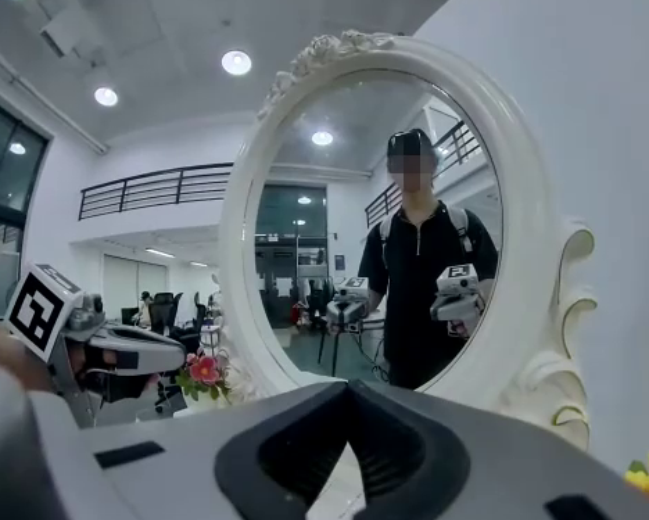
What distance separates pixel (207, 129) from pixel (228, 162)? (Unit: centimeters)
74.1 cm
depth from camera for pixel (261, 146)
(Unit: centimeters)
42.3 cm
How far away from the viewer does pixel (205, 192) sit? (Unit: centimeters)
342.9 cm
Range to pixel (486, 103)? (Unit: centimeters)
15.9 cm
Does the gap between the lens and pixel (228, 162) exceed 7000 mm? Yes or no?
no
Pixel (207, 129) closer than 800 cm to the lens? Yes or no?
yes
